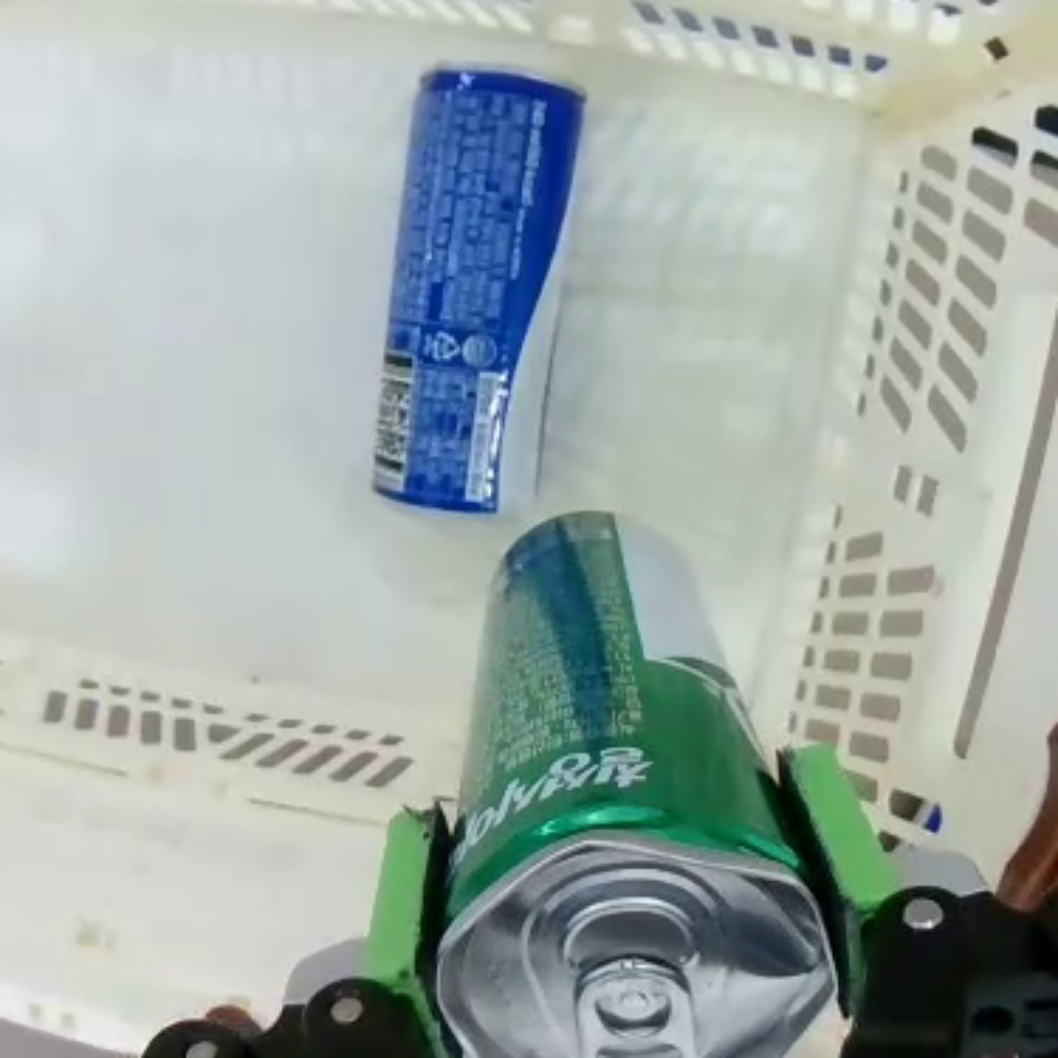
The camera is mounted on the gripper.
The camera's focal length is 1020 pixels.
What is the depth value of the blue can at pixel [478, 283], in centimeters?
The blue can at pixel [478, 283] sits about 28.4 cm away.
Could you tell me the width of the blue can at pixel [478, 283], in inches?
Roughly 1.7 in.
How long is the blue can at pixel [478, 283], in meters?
My estimate is 0.128 m.
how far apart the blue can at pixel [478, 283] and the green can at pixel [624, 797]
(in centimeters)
Approximately 20.1 cm.
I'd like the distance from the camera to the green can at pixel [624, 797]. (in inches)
The green can at pixel [624, 797] sits about 4.3 in away.
